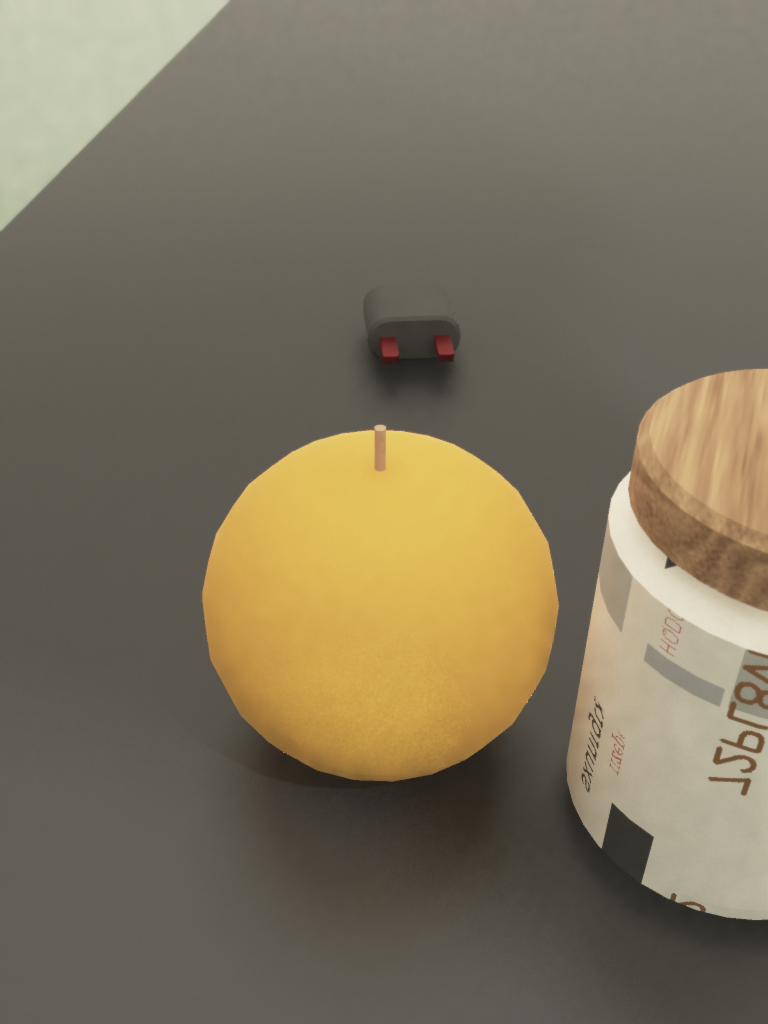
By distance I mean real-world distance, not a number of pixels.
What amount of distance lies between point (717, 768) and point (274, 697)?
8.8 centimetres

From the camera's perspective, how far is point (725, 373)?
0.201 meters

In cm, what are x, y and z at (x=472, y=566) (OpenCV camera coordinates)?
(1.8, 1.1, 20.3)

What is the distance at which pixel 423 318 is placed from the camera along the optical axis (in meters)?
0.402

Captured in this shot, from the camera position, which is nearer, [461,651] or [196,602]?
[461,651]

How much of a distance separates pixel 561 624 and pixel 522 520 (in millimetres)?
77

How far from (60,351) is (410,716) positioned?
28.1 cm

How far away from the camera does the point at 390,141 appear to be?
0.650 m

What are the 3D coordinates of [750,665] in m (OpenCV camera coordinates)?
(0.062, 0.026, 0.168)

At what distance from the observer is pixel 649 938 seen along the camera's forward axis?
211 millimetres

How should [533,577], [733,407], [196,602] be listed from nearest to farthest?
[733,407], [533,577], [196,602]

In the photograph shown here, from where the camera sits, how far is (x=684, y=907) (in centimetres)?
21.6

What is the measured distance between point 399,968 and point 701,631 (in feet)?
0.315

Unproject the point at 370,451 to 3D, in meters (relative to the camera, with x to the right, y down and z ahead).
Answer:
(-0.003, -0.013, 0.220)

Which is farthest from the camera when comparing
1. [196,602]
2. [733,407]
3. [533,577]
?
[196,602]

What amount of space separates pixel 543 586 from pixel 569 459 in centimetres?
14.5

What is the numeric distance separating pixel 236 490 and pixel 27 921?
16.0 centimetres

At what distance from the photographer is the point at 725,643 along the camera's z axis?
16.9 centimetres

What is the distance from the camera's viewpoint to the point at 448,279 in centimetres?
47.8

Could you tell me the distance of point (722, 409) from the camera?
190mm

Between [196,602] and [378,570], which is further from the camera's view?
[196,602]

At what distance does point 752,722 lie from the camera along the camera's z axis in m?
0.175

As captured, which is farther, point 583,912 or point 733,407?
point 583,912
